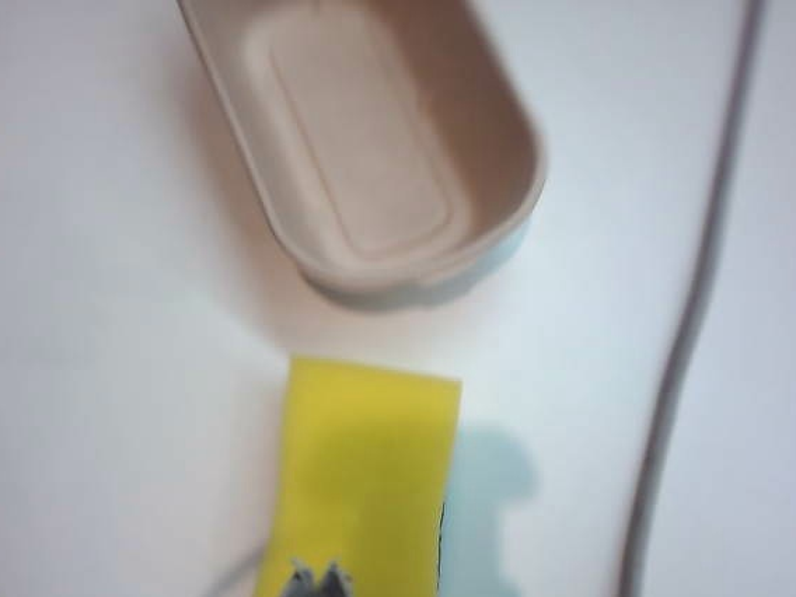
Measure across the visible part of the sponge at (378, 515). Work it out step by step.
Physical size: about 6.1 cm
Opposite edges: (278, 499), (438, 526)
Size in the image = sqrt((438 - 278)^2 + (526 - 499)^2) = 162 px
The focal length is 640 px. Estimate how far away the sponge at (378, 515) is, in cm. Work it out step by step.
Depth = focal length * physical size / size in the image = 640 * 6.1 / 162 = 24.1 cm
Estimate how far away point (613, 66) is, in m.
0.317
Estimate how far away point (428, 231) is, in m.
0.294
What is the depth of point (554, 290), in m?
0.290
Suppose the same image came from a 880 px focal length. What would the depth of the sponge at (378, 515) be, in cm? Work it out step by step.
Depth = focal length * physical size / size in the image = 880 * 6.1 / 162 = 33.1 cm
